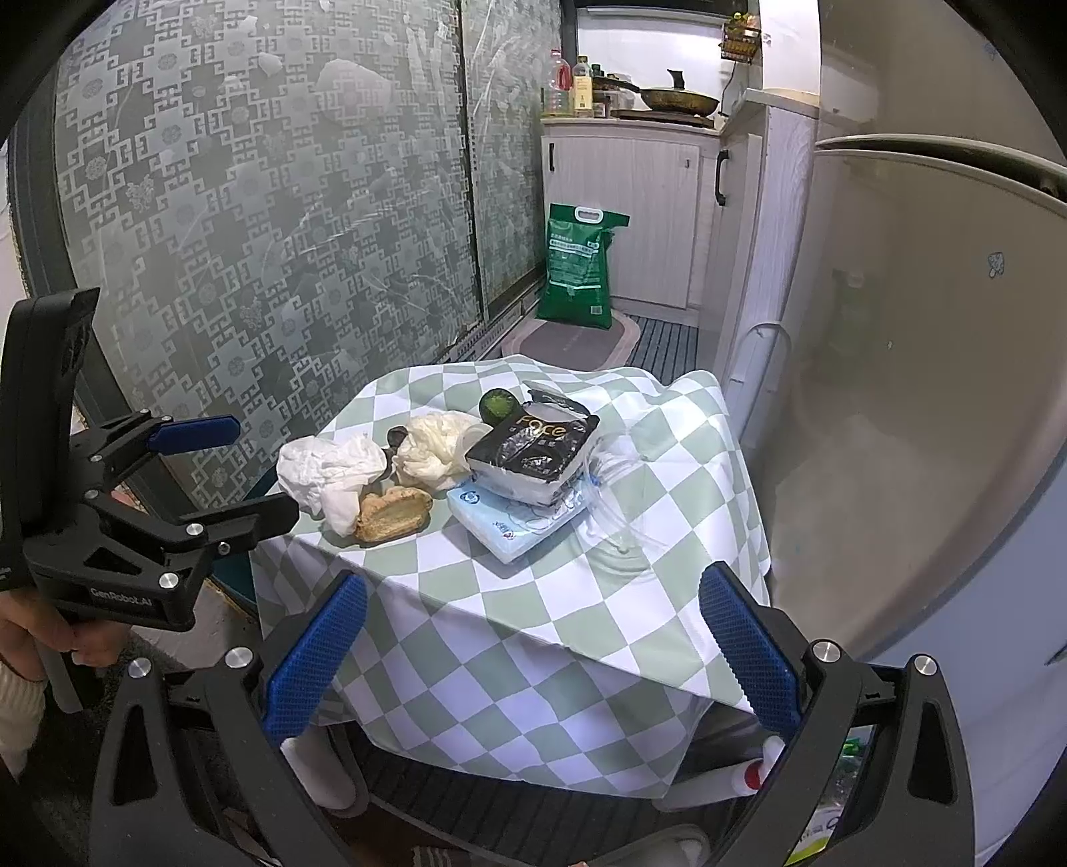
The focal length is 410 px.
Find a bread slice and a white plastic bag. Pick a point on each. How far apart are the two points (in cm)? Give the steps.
Bread slice: pixel (398, 513), depth: about 22.0 cm
White plastic bag: pixel (324, 473), depth: about 23.5 cm
Gap in the image plane: about 6.0 cm
Depth gap = 23.5 - 22.0 = 1.5 cm
Distance = sqrt(gap in the image plane^2 + depth gap^2) = sqrt(6.0^2 + 1.5^2) = 6.2 cm
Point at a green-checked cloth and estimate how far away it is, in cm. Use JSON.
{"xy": [572, 666], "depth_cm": 16.4}
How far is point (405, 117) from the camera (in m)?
0.583
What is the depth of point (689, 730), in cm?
16.3
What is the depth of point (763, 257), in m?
0.417
